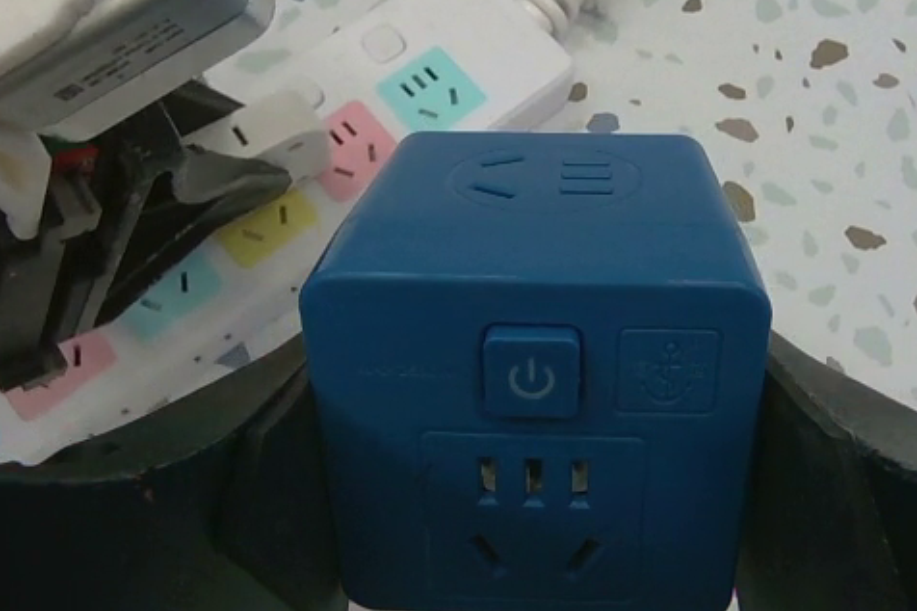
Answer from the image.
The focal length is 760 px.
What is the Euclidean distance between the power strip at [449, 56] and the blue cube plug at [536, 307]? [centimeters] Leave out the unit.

24

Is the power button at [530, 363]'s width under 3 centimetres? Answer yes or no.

Yes.

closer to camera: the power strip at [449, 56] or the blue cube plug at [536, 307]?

blue cube plug

